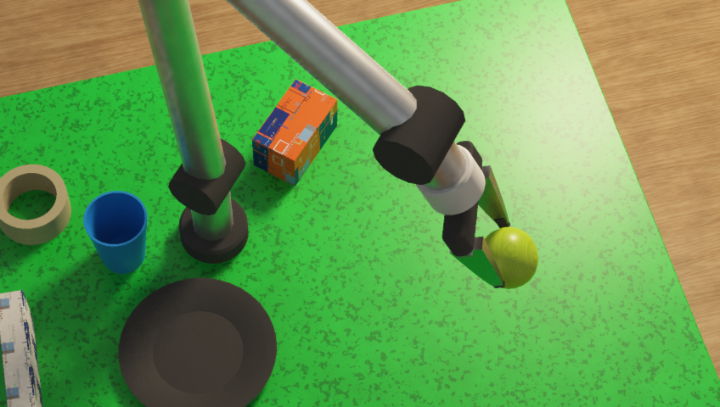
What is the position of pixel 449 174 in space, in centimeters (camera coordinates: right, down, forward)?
(9.8, -3.2, 183.3)

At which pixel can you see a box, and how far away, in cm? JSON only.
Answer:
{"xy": [295, 132], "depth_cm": 237.3}

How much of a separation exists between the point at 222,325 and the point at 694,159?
130.4 centimetres

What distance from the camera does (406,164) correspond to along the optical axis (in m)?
1.793

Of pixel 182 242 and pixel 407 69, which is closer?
pixel 182 242

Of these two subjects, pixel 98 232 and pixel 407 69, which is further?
pixel 407 69

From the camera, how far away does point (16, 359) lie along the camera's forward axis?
2176 millimetres

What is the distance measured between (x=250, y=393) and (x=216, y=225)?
0.236 m

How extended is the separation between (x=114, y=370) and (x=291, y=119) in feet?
1.426

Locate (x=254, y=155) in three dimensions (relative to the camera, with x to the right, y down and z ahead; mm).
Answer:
(-152, -69, 2403)

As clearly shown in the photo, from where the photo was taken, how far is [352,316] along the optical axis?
2.313m

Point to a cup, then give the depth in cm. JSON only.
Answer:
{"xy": [117, 228], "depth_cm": 234.7}

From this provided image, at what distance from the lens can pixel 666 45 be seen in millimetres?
3395

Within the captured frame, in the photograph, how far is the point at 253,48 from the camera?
2530mm

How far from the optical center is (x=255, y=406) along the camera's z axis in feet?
7.366

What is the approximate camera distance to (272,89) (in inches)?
98.22

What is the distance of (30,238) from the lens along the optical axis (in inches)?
92.26

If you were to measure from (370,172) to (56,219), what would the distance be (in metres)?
0.453
